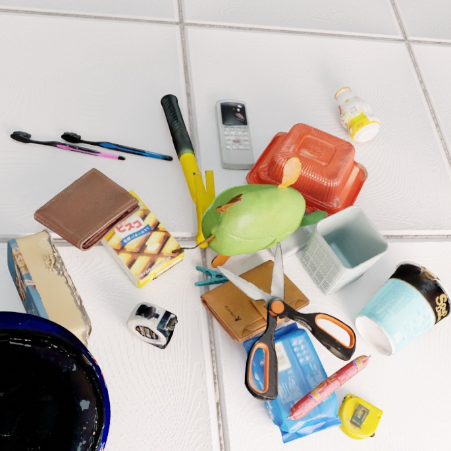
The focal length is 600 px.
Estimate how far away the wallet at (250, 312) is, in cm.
90.3
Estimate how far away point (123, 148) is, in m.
1.017
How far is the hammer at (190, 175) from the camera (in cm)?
99.7
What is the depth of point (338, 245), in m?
0.897
